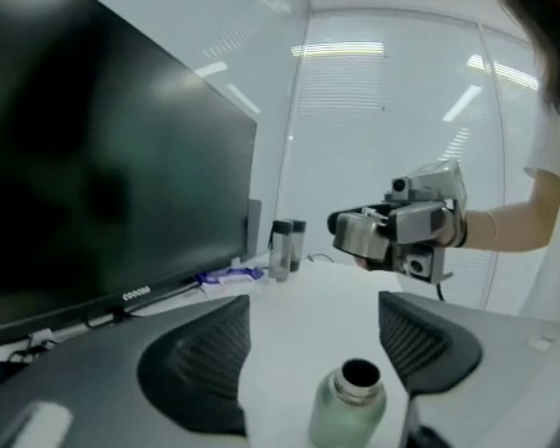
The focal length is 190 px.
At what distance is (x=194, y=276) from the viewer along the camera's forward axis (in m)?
0.477

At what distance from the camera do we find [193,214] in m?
0.332

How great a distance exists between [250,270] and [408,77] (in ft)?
3.740

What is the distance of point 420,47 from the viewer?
0.578 m

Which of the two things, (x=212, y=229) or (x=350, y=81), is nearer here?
(x=212, y=229)

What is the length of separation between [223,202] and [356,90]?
89.0cm

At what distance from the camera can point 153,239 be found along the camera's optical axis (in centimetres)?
26.2

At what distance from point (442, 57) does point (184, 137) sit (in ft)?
4.160

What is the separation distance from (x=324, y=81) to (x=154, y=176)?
100.7 centimetres

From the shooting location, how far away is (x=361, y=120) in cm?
77.2

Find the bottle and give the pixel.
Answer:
(347, 405)

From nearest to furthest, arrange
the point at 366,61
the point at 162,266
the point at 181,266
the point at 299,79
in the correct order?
the point at 162,266, the point at 181,266, the point at 366,61, the point at 299,79

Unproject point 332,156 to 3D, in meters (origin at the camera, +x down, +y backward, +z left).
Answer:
(-0.333, -0.852, -0.255)

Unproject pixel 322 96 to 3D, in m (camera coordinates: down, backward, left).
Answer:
(-0.680, -0.844, -0.212)

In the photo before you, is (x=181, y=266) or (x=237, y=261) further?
(x=237, y=261)

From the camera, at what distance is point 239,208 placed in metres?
0.466

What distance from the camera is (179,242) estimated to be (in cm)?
31.1

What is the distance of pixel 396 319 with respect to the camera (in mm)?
72
